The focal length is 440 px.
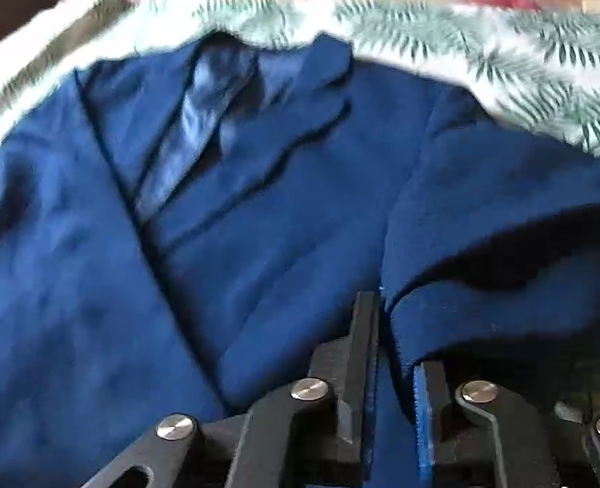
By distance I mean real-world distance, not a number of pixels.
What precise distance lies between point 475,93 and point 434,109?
0.081m

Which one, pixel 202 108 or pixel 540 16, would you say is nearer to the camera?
pixel 202 108

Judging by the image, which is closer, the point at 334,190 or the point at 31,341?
the point at 31,341

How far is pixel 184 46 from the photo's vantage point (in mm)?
410

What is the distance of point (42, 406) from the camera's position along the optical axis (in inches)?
7.07

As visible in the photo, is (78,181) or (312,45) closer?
(78,181)

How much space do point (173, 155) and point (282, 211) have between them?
11.4cm

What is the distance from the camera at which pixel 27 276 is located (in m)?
0.242

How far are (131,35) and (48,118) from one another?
0.728 ft

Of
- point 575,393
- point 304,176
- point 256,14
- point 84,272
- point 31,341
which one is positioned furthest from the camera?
point 256,14

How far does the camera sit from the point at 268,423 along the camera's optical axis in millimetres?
76

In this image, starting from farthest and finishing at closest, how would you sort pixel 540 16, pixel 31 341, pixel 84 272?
pixel 540 16
pixel 84 272
pixel 31 341

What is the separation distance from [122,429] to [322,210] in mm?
163

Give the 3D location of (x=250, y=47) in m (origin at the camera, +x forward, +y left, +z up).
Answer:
(0.418, 0.058, 0.200)

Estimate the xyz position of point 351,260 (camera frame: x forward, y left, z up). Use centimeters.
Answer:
(21.6, -2.5, -0.8)

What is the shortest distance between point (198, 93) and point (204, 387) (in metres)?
0.268

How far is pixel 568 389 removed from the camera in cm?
16.7

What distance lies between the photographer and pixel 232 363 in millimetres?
192

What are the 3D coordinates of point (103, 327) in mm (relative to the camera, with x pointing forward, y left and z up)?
(213, 106, -46)

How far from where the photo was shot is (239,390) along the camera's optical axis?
0.592 ft

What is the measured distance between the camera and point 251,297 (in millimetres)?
227

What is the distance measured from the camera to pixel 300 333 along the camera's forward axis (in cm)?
19.1

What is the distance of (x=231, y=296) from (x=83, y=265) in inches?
3.97
